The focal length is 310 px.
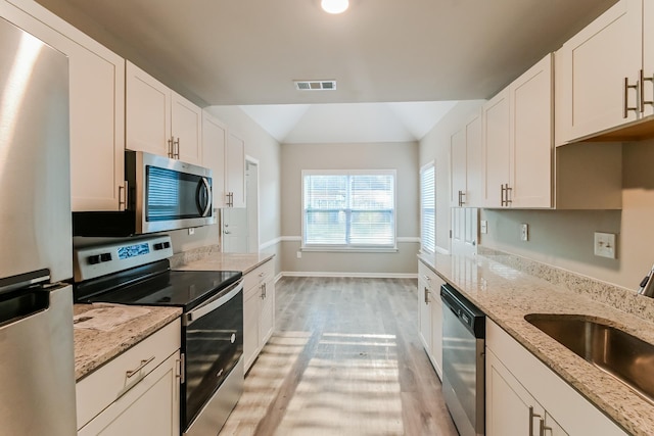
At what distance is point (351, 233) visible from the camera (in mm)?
6234

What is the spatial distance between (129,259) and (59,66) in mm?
1436

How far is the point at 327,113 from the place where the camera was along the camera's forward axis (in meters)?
5.66

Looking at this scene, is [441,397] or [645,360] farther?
[441,397]

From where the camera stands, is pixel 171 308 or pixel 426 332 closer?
pixel 171 308

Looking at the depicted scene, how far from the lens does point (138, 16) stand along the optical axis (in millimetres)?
1765

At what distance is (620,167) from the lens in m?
1.50

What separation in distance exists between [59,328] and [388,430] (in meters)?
1.91

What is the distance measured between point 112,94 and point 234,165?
1541 millimetres

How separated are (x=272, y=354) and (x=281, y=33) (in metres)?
2.61

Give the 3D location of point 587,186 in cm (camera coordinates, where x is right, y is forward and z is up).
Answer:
(126, 151, 15)

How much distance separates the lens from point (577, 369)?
3.04 feet

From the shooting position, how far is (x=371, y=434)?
1897mm

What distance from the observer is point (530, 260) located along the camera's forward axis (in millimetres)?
2188

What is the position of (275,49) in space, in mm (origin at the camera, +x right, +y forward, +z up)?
(-344, 2080, 1124)

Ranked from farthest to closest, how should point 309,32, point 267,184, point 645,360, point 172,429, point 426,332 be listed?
point 267,184 → point 426,332 → point 309,32 → point 172,429 → point 645,360

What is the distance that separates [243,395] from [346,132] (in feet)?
15.8

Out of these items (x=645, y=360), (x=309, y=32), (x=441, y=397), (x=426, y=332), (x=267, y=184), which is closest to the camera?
(x=645, y=360)

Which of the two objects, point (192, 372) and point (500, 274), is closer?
point (192, 372)

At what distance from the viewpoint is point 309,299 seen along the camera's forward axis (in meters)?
4.67

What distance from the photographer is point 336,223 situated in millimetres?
6258

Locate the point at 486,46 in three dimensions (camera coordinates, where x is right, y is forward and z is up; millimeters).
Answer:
(1037, 2023, 1114)

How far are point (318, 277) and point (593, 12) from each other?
528 cm
